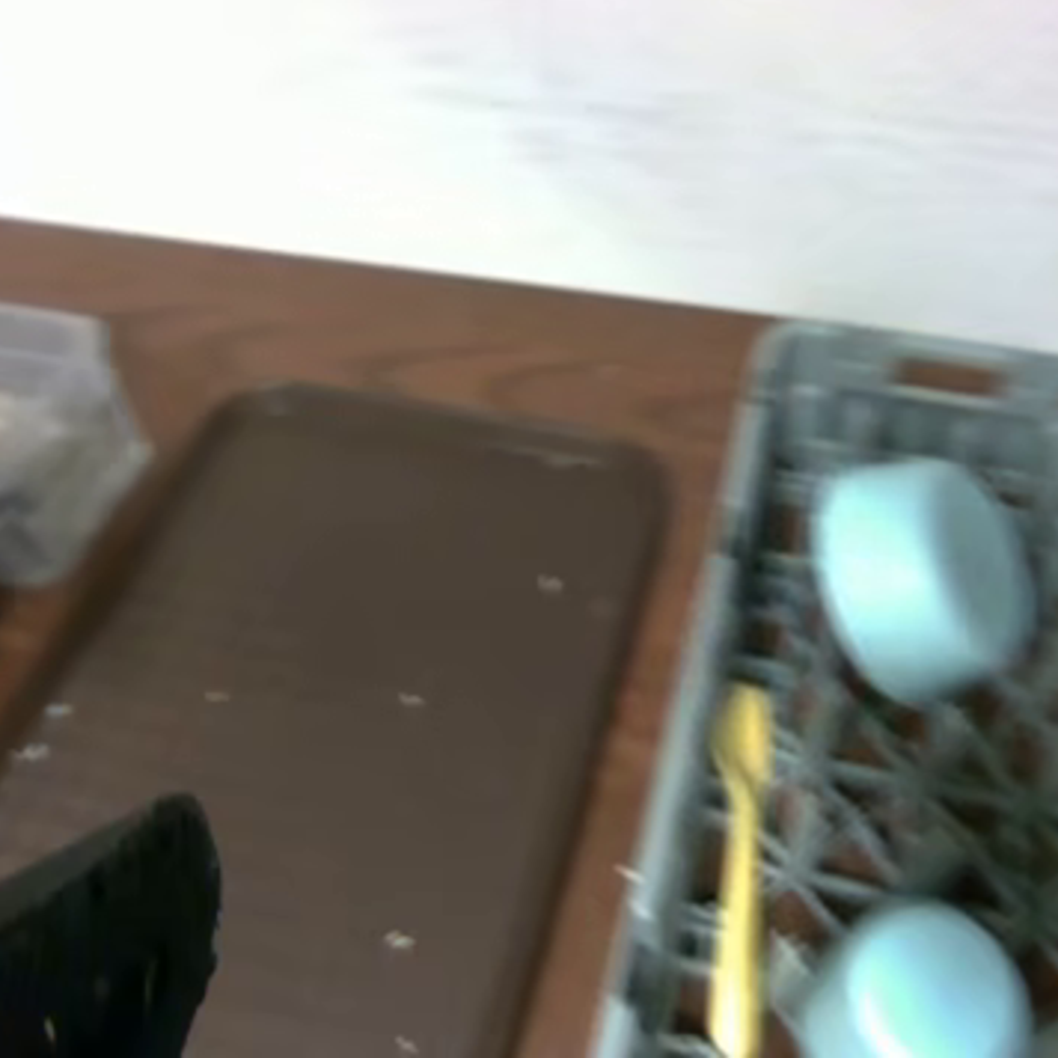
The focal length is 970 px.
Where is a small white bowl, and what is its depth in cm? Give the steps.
Pixel: (922, 569)
Edges: (895, 465), (952, 693)
Size in the image = √((952 - 895)² + (693 - 465)²) = 235 px
Real size ≈ 10.5 cm
Distance = focal length × real size / size in the image = 970 × 10.5 / 235 = 43.3 cm
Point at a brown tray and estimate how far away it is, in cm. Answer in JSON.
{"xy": [346, 661], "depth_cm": 51.3}
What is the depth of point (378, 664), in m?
0.51
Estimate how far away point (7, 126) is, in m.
0.68
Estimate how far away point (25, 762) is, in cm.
47.9
